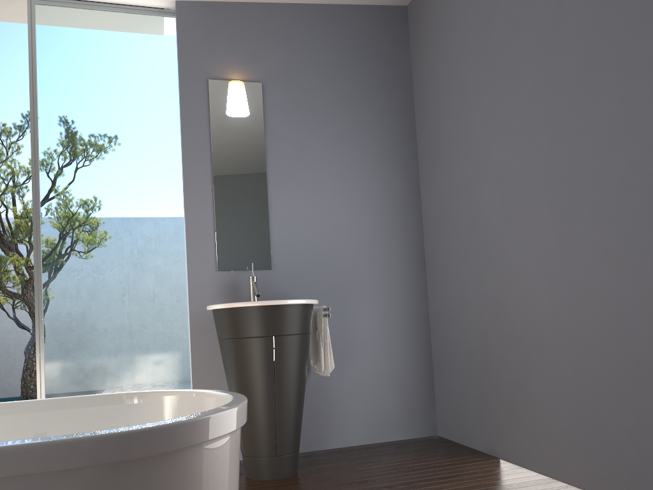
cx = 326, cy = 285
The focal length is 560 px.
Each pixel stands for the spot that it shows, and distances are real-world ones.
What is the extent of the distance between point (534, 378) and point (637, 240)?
3.10 feet

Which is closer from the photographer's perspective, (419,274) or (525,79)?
(525,79)

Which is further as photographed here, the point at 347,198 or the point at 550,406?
the point at 347,198

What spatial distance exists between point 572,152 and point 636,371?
3.34 feet

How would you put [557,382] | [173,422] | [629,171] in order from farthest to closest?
[557,382]
[629,171]
[173,422]

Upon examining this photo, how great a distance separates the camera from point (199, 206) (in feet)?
11.9

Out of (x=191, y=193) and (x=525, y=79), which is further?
(x=191, y=193)

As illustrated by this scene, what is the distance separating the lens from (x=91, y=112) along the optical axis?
3.60 metres

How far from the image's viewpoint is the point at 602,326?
2.46m

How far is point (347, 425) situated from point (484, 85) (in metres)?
2.30

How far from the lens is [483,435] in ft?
11.2

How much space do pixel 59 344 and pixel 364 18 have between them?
10.0ft

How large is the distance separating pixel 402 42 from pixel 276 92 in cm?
107

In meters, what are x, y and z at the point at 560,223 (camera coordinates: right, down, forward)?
(1.12, -0.30, 2.70)

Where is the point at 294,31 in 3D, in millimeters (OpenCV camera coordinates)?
(-224, -1767, 3919)

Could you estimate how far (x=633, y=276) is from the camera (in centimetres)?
229

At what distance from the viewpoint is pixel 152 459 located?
1.23 meters

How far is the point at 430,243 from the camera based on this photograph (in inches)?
157

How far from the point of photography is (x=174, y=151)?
373cm

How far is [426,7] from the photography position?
3.91 metres

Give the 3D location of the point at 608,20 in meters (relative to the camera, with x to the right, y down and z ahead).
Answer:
(1.19, -1.12, 2.37)

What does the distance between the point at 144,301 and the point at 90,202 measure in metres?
0.71

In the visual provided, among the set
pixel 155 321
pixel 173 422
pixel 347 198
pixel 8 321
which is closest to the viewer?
pixel 173 422
